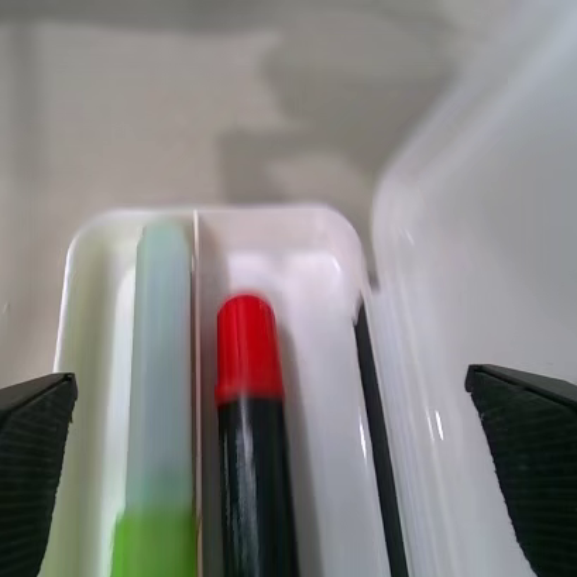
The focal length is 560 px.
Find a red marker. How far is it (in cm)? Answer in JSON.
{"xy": [248, 466], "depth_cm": 15.0}
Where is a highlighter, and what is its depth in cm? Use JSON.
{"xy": [160, 494], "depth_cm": 14.8}
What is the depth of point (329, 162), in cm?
22.4
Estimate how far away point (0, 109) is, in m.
0.240
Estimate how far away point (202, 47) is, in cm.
25.9
